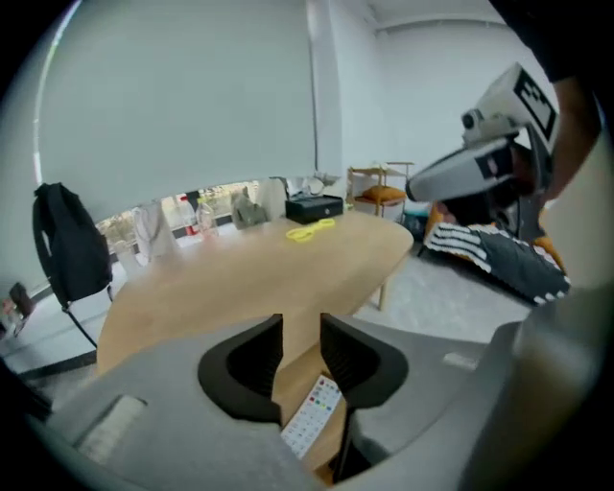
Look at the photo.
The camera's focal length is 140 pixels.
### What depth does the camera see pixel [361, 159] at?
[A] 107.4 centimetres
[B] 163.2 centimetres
A

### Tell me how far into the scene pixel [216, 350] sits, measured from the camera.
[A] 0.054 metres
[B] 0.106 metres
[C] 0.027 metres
A

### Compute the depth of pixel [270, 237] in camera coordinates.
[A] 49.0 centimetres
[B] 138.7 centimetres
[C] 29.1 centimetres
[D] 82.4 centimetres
A

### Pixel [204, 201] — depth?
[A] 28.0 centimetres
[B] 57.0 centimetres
B

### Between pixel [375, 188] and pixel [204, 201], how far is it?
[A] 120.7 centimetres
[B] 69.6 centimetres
A

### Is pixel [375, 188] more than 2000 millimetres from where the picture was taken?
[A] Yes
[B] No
B

